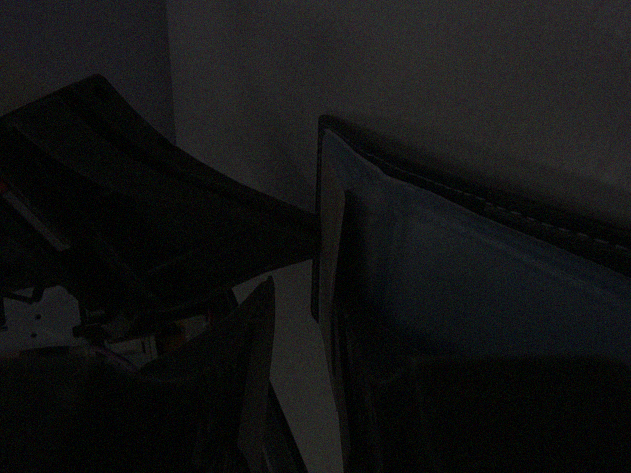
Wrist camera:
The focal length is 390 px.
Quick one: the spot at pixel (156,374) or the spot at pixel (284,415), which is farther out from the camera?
Between the spot at pixel (284,415) and the spot at pixel (156,374), the one lying at greater depth is the spot at pixel (284,415).
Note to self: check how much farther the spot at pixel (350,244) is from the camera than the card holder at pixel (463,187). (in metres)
Along the optical axis, the spot at pixel (350,244) lies beyond the card holder at pixel (463,187) by 0.038m.
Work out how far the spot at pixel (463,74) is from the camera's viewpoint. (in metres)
The distance between the camera and the spot at pixel (463,74) comes out to 0.097m.
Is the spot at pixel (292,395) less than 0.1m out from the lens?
No.
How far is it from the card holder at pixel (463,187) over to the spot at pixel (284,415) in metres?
The distance from the card holder at pixel (463,187) to the spot at pixel (284,415) is 0.267m.
